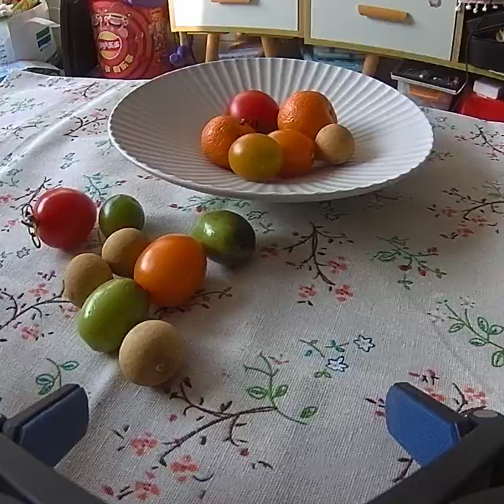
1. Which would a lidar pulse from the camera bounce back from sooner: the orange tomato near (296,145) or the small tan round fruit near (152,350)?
The small tan round fruit
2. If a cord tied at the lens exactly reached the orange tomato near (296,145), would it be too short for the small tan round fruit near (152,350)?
No
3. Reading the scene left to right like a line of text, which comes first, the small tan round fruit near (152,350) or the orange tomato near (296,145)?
The small tan round fruit
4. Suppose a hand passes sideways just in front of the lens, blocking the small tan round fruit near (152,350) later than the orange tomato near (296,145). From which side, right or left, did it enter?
Right
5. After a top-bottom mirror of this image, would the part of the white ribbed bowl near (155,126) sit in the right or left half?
Left
